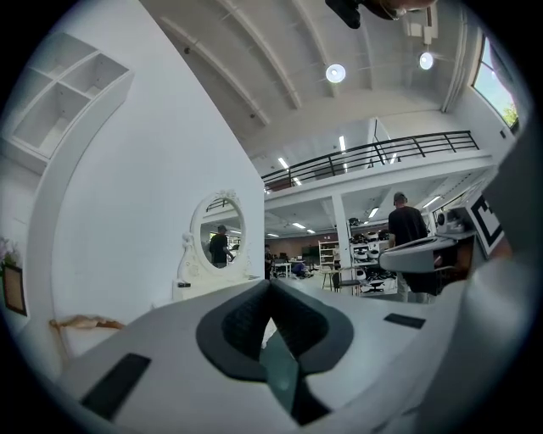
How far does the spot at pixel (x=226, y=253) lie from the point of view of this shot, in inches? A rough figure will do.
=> Maybe 39 in.
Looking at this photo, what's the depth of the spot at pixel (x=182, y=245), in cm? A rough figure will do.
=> 70 cm from the camera.
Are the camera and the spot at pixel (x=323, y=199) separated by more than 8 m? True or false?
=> False
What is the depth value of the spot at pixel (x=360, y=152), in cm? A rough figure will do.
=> 298 cm or so.
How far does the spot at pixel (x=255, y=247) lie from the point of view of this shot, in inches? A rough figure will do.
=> Estimated at 51 in.
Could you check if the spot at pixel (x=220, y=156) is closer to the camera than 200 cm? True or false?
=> True
